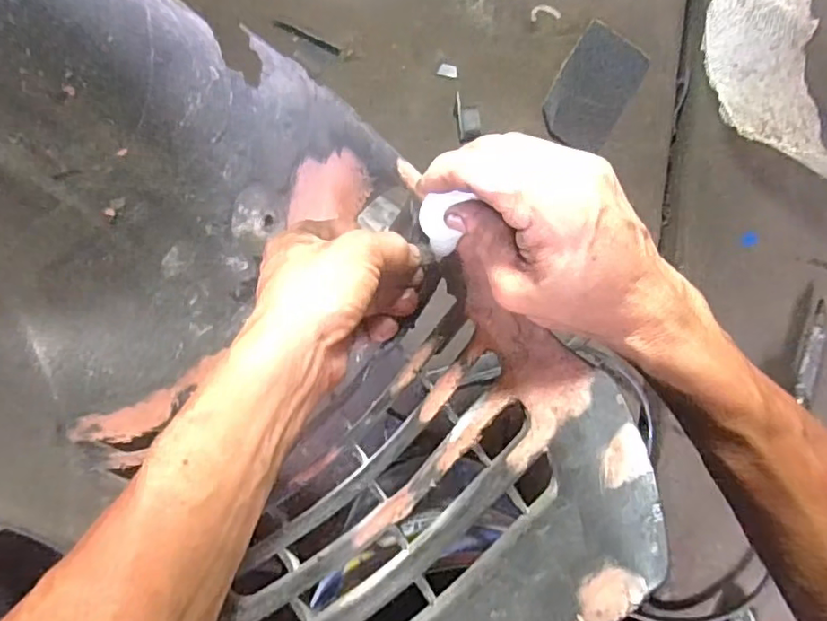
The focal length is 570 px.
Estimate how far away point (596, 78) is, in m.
0.53
